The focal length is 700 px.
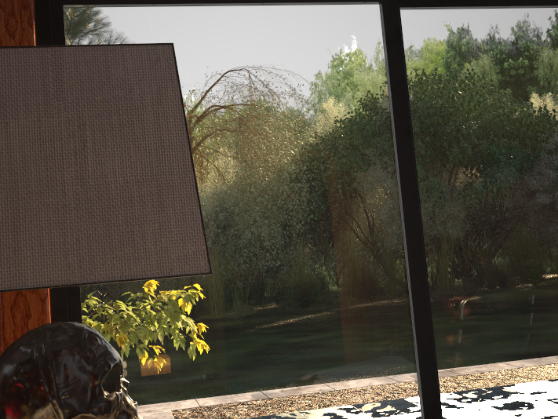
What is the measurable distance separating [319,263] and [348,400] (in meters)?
0.41

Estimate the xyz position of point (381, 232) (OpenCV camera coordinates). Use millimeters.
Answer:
(312, 70, 2148)

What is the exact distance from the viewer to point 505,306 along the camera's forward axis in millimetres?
2279

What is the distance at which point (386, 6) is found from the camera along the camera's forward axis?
221cm

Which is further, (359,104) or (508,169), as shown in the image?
(508,169)

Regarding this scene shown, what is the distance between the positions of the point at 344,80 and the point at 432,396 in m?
1.00

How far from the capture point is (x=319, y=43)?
215 centimetres

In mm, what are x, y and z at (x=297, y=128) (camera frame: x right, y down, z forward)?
(54, -246, 2110)

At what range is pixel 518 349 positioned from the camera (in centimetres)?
228

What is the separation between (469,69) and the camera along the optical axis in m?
2.32

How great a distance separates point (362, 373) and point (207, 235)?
617mm

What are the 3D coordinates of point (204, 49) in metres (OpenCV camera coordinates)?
(-0.22, -0.48, 2.06)

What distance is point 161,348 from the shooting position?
1.96 metres

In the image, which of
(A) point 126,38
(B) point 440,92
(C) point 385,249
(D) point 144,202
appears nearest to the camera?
(D) point 144,202

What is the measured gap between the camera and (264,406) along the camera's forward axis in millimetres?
2020

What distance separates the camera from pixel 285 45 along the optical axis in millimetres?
2122

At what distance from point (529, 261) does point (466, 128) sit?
0.48 meters

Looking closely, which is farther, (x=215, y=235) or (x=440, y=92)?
(x=440, y=92)

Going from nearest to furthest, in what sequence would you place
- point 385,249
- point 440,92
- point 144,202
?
point 144,202 < point 385,249 < point 440,92

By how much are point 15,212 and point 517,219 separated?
1.90 meters

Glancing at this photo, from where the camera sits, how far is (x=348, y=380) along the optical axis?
209 cm

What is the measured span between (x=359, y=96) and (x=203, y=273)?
1489 mm

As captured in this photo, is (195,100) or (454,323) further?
(454,323)
